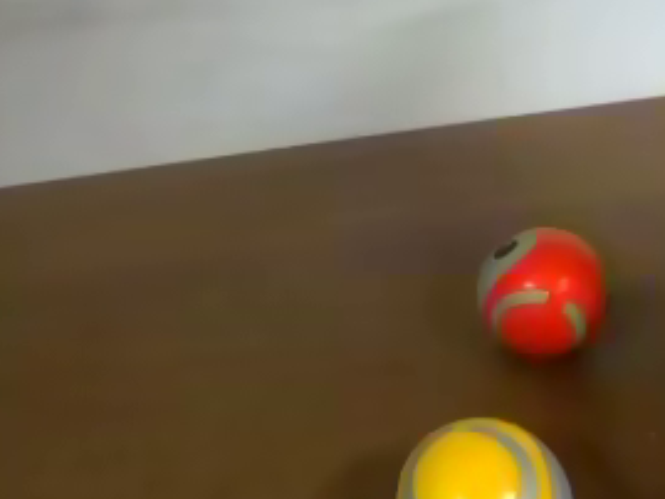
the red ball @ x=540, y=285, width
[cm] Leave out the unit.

5.5

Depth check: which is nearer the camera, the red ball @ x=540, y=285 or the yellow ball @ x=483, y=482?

yellow ball

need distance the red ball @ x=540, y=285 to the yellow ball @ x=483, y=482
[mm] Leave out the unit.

122

